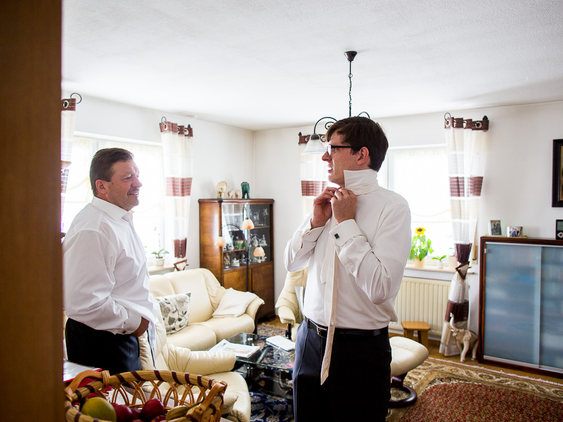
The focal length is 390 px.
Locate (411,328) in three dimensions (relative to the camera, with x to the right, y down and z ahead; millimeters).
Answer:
(1407, 1266, 4123)

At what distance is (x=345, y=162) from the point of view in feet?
4.60

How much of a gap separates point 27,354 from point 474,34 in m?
2.60

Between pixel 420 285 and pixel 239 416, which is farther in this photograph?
pixel 420 285

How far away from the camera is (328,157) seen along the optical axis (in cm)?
144

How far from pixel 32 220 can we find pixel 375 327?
1.16 m

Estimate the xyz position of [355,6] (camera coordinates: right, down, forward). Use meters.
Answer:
(0.38, -1.03, 1.94)

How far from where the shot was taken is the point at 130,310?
1.59m

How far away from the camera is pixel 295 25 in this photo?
2.16 metres

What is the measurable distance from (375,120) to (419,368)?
2944 millimetres

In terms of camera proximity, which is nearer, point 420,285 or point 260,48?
point 260,48

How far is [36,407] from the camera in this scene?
16.2 inches

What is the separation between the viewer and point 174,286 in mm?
4004

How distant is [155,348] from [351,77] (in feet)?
7.99

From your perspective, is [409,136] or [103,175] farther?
[409,136]

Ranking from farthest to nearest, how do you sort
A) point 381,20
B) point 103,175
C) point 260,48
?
point 260,48, point 381,20, point 103,175

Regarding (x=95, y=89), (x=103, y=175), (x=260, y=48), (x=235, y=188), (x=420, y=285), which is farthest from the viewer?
(x=235, y=188)

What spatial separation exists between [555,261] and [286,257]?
328 centimetres

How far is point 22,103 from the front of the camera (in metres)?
0.39

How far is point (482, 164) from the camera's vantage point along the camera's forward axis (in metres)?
4.05

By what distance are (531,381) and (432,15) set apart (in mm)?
3304

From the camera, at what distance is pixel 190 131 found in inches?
178

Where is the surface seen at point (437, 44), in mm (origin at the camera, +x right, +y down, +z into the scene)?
(985, -1049, 2406)
